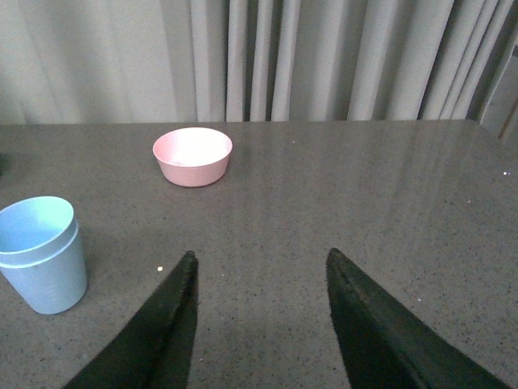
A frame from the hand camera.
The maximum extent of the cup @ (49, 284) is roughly 11.2 cm.
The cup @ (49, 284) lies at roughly 31.3 cm from the camera.
